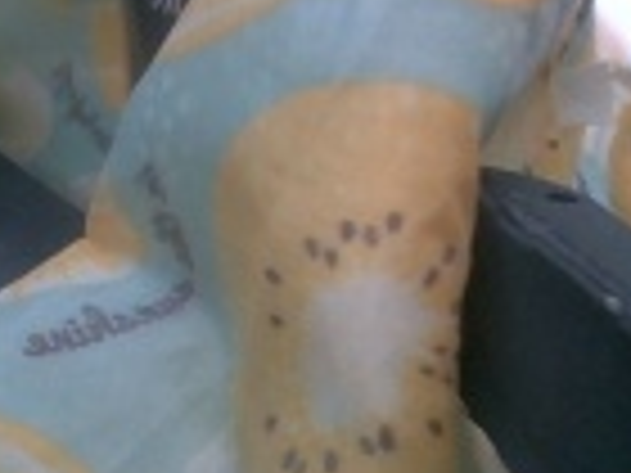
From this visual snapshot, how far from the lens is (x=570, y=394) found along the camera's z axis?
0.275ft

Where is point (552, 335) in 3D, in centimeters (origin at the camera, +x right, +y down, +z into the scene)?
(1.8, 0.8, 8.5)

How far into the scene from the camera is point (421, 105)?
3.36 inches

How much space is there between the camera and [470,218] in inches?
3.57

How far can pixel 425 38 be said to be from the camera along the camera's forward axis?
8.7 cm

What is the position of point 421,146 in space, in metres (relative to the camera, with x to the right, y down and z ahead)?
(0.008, -0.008, 0.085)

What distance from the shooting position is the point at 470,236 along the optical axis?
91mm

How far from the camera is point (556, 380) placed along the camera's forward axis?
8.5 cm

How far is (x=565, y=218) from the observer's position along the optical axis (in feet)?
0.299

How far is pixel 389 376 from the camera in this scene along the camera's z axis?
91mm

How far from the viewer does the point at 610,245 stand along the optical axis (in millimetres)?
88

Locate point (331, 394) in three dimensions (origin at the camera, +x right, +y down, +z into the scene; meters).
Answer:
(0.001, 0.015, 0.097)
